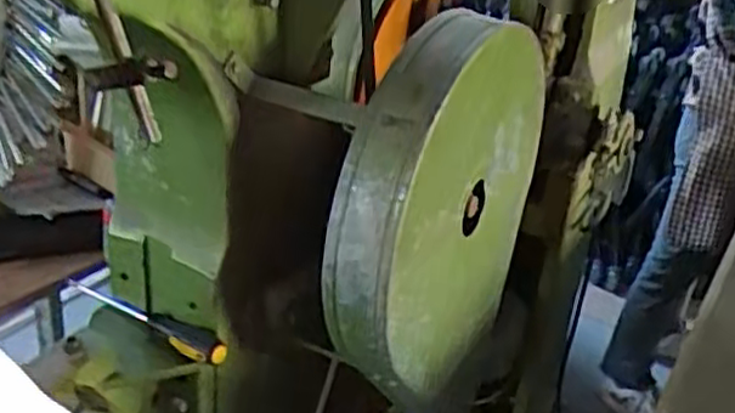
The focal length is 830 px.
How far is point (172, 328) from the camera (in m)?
0.921
